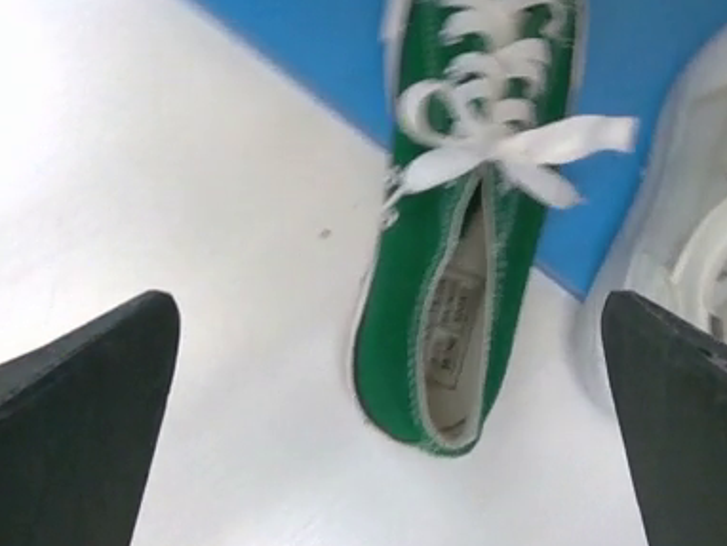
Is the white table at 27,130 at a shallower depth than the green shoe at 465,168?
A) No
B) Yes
A
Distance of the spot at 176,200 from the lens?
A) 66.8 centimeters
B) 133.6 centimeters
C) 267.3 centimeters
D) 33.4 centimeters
D
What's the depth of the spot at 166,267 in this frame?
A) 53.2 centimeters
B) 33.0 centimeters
B
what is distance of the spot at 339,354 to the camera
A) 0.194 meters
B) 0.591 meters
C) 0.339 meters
C
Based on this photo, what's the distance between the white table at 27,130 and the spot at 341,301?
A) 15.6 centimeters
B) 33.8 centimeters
A
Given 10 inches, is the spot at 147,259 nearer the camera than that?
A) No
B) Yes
A
